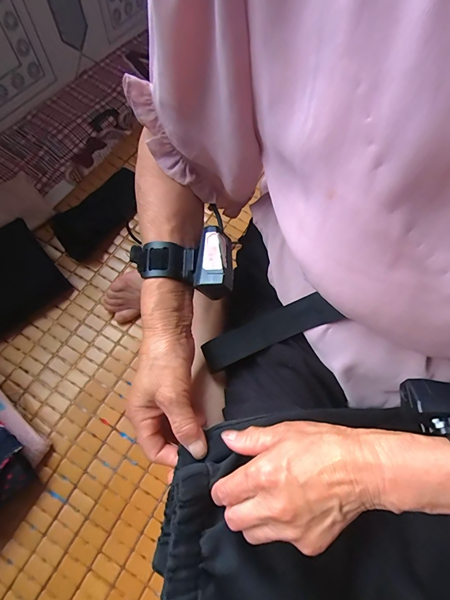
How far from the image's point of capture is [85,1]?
0.604 meters

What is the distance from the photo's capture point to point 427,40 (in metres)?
0.119

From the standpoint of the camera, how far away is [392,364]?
0.292 m

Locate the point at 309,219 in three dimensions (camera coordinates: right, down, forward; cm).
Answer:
(5.4, -5.1, 20.8)

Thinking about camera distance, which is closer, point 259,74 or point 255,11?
point 255,11

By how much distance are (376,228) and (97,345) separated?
1.466 ft

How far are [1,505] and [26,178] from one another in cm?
50.6

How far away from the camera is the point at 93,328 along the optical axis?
1.704 feet

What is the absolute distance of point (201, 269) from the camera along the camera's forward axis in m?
0.310

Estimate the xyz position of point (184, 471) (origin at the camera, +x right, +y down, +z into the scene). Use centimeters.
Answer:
(-3.3, 14.1, 26.9)

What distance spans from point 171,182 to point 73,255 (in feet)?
1.040

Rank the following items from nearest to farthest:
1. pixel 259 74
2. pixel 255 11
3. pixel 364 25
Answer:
pixel 364 25
pixel 255 11
pixel 259 74

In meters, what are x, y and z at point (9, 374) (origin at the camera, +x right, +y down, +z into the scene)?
(-0.317, 0.109, 0.480)

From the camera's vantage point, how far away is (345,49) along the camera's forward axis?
13.6 cm

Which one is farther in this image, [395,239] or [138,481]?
[138,481]

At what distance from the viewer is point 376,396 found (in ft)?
1.165

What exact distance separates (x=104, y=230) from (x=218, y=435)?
434 millimetres

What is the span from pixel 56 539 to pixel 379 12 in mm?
562

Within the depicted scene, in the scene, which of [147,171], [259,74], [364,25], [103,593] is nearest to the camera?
[364,25]

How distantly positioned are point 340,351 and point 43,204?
55.1 cm

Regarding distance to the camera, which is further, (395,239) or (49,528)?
(49,528)

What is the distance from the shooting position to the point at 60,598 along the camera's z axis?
1.263 feet

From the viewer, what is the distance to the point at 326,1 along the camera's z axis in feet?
0.439
